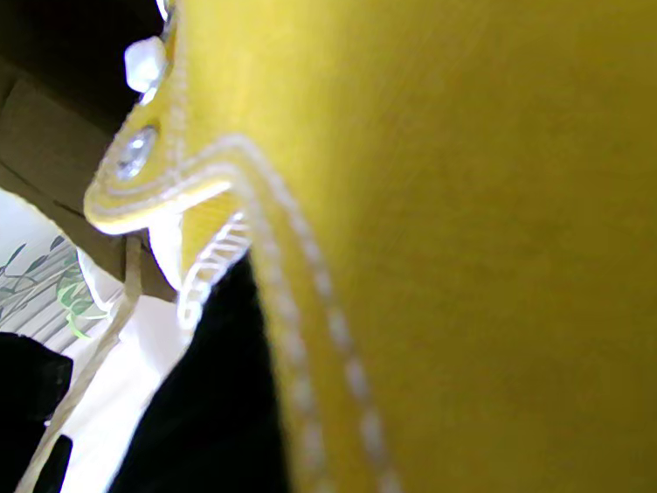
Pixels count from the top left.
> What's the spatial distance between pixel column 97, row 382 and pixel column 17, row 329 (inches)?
It's about 6.1 in.
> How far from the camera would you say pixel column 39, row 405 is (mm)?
I'd say 145 mm.
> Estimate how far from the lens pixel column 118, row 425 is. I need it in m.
It's roughly 0.517 m from the lens.
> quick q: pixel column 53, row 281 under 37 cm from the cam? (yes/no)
no
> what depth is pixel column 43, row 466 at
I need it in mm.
That's 138 mm.
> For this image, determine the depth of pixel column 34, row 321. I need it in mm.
The depth is 611 mm.
